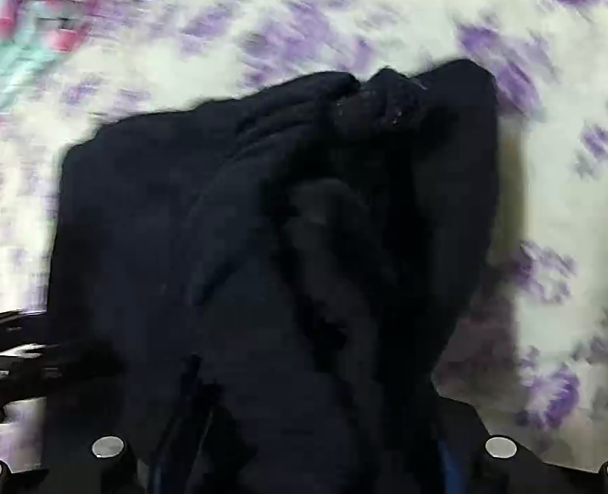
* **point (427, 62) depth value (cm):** 15.5
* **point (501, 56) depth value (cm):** 13.7
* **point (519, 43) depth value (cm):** 13.4
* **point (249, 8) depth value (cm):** 23.3
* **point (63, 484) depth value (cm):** 6.2
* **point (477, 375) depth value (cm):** 11.9
